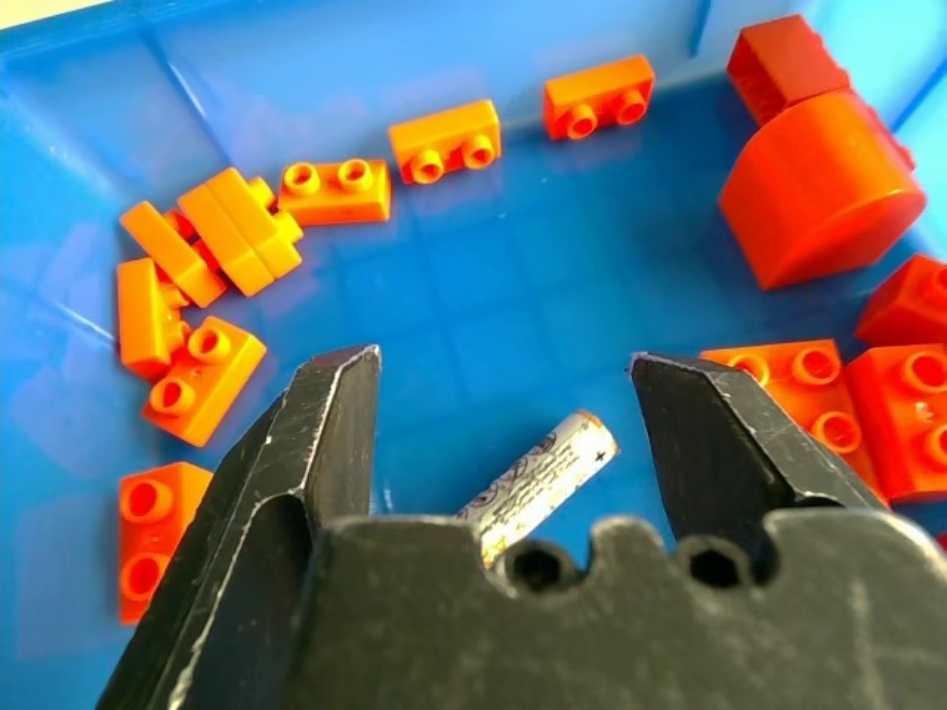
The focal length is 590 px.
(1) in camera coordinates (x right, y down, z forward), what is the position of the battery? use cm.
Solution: (2.3, 2.1, 12.4)
